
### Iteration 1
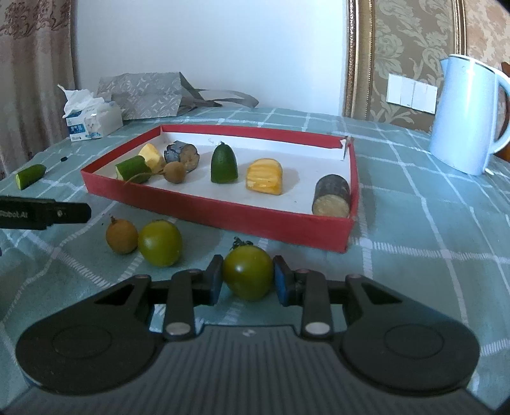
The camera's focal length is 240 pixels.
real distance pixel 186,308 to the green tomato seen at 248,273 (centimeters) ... 5.9
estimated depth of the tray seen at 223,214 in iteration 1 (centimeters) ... 19.6
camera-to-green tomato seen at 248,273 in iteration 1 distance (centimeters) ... 12.3

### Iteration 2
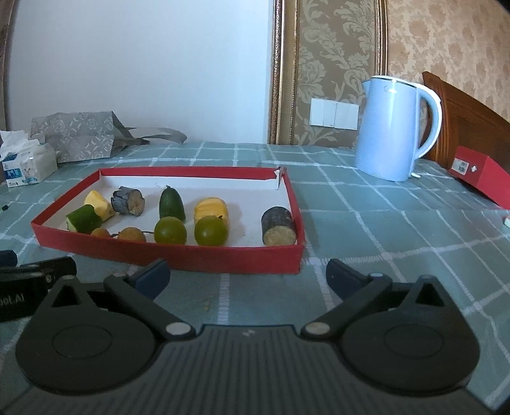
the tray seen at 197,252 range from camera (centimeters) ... 19.8
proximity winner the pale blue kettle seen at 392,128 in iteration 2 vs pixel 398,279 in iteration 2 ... pixel 398,279 in iteration 2
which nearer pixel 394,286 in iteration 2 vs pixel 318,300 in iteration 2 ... pixel 394,286 in iteration 2
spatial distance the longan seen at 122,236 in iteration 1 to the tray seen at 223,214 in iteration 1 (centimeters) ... 8.7
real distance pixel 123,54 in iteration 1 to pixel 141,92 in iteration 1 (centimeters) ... 50.0
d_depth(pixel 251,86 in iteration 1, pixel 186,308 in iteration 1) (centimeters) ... 68.5
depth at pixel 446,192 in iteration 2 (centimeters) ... 42.8
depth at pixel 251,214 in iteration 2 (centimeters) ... 30.7
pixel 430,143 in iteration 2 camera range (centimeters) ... 41.2
